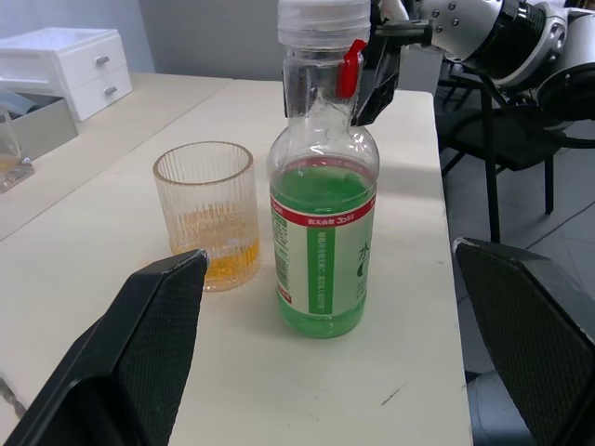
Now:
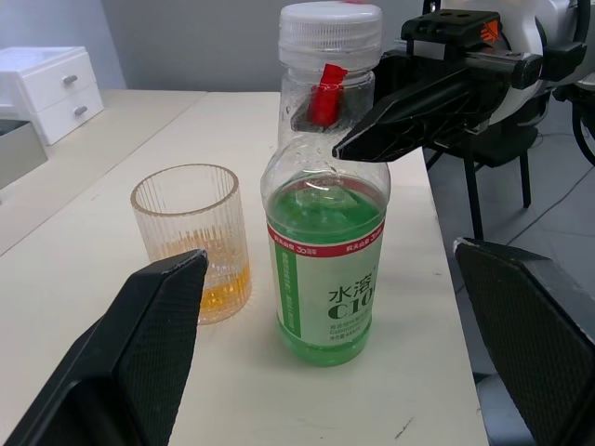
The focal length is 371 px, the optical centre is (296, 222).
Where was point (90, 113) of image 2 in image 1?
[119, 94]
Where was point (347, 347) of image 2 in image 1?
[340, 320]
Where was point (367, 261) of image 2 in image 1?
[366, 237]
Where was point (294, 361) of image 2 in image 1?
[293, 331]
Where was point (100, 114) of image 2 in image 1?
[129, 95]
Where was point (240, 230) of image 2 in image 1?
[251, 206]
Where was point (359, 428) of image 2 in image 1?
[348, 393]
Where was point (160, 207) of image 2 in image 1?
[179, 180]
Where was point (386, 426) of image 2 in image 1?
[374, 393]
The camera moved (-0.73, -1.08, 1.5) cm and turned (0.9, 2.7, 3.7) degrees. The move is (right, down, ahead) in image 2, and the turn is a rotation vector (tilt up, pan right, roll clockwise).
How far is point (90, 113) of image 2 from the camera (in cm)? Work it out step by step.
Same point in image 1: (119, 94)
Lens distortion: small
With the camera's turn undone = (119, 94) rotated by (-0.9, -2.7, -3.7) degrees = (90, 110)
Disparity in y = 110 - 113 = -3 px, too small to triangulate
Depth by eye ≈ 61.5 cm
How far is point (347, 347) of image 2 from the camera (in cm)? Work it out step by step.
Same point in image 1: (340, 320)
Lens distortion: small
With the camera's turn undone = (340, 320) rotated by (-0.9, -2.7, -3.7) degrees = (329, 323)
Disparity in y = 323 - 347 = -24 px
Pixels from centre = 323 - 222 = 101 px
Depth = (focal length * move down - pixels from centre * move ahead) / disparity = (371 * (-1.08) - 101 * 1.5) / (-24) = (-400.68 - 151.5) / (-24) = -552.18 / (-24) = 23.0 cm
